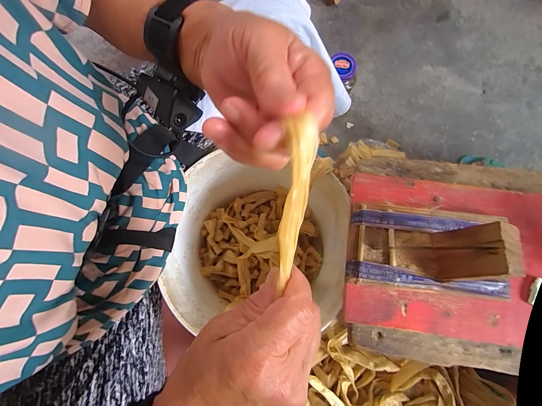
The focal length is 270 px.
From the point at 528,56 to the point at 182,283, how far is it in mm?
1218

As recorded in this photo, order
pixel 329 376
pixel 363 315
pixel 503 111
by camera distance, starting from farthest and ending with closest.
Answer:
1. pixel 503 111
2. pixel 329 376
3. pixel 363 315

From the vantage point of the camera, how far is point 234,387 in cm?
14.5

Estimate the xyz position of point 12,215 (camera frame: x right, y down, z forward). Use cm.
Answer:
(-17.8, 0.9, 18.5)

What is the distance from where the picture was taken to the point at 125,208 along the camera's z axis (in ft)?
0.99

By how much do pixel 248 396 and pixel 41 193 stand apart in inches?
8.15

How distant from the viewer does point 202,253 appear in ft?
1.86

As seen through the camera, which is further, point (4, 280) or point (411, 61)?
point (411, 61)

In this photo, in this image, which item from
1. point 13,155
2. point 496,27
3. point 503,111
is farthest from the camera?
point 496,27

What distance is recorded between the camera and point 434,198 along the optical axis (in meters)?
0.31

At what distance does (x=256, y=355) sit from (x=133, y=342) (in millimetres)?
302

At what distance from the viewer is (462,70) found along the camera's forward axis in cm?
85.9

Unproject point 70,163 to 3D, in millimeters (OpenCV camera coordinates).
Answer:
(-160, -31, 214)

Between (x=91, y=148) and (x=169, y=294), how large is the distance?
8.85 inches

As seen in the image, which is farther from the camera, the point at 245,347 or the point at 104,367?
the point at 104,367

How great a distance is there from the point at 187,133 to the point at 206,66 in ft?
0.70

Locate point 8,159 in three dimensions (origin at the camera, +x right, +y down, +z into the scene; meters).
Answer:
(-0.168, -0.028, 0.172)

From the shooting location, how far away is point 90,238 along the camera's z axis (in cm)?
26.0

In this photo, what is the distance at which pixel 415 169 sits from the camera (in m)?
0.33

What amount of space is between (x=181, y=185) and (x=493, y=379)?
750 mm

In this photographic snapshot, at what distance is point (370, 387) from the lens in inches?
24.29

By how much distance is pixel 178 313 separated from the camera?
361mm

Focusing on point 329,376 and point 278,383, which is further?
point 329,376
